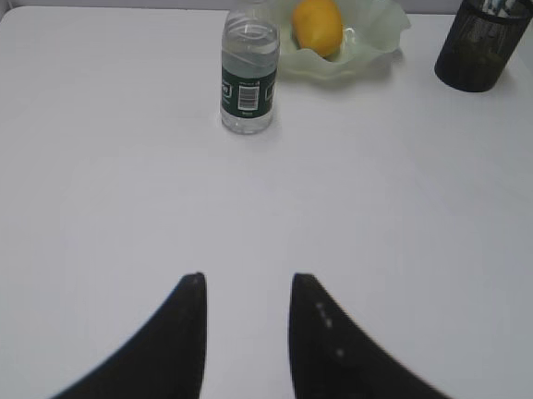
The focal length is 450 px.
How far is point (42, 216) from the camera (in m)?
0.42
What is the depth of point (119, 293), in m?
0.37
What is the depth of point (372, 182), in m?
0.47
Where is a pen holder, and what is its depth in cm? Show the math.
Pixel: (482, 40)
Edges: (452, 26), (512, 51)
Size in pixels = sqrt((512 - 452)^2 + (51 - 26)^2) = 65 px
Real size ≈ 7.5 cm
Distance = focal length * real size / size in pixels = 450 * 7.5 / 65 = 51.9 cm
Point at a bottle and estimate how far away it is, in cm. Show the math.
Pixel: (250, 43)
Edges: (221, 56), (278, 57)
Size in pixels = sqrt((278 - 221)^2 + (57 - 56)^2) = 57 px
Real size ≈ 5.6 cm
Distance = focal length * real size / size in pixels = 450 * 5.6 / 57 = 44.2 cm
